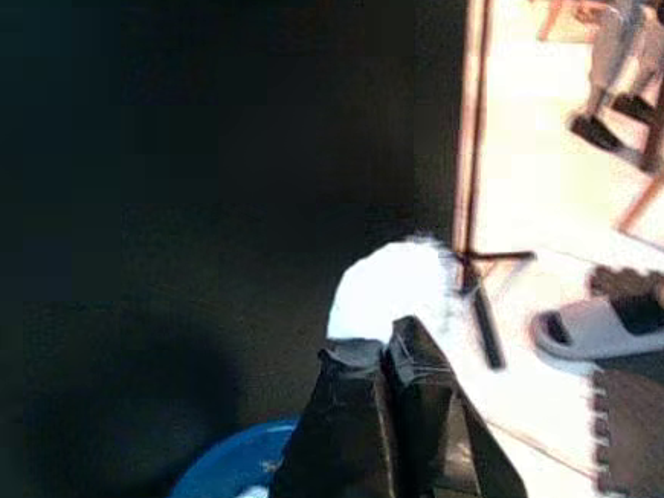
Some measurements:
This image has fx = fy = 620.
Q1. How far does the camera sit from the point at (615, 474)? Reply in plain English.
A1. Somewhere near 88 cm.

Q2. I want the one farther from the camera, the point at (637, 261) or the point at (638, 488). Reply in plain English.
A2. My answer is the point at (637, 261).

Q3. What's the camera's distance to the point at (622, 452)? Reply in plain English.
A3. Maybe 91 cm.

